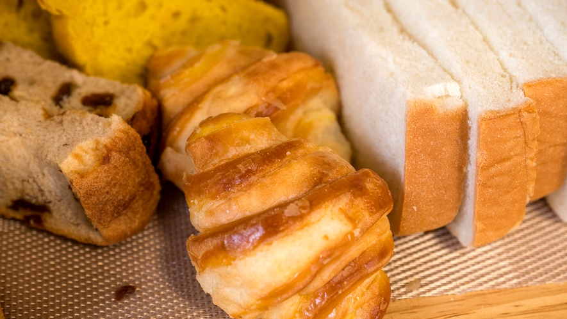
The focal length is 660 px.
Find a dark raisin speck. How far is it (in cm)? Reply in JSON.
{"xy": [28, 206], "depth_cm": 22.6}
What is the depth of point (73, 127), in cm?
21.4
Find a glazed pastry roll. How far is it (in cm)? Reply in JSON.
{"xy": [250, 96], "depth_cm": 22.4}
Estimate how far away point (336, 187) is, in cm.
18.2
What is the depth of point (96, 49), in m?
0.250
